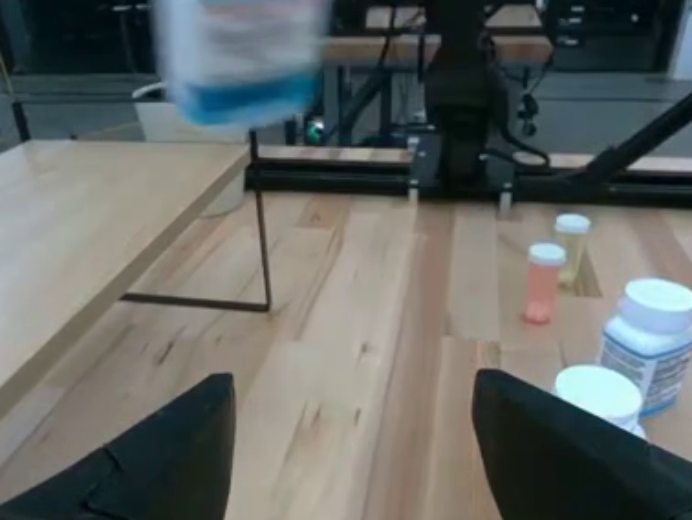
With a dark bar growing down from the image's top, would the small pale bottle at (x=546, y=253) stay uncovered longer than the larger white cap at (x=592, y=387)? no
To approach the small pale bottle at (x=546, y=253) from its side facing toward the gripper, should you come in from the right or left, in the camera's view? left
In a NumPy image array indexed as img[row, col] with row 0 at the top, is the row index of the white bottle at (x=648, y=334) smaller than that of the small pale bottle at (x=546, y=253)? no
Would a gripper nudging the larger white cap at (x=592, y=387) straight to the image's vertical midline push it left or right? left
